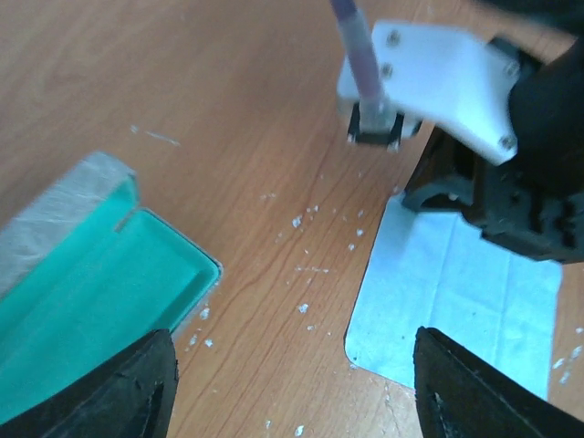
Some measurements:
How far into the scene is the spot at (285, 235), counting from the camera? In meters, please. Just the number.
0.234
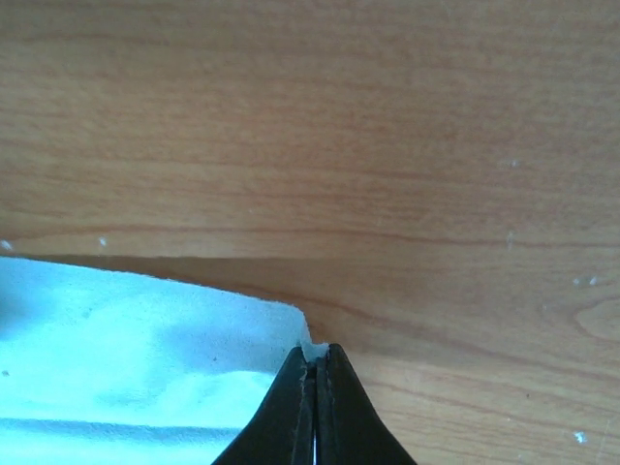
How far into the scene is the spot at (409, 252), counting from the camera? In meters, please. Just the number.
0.098
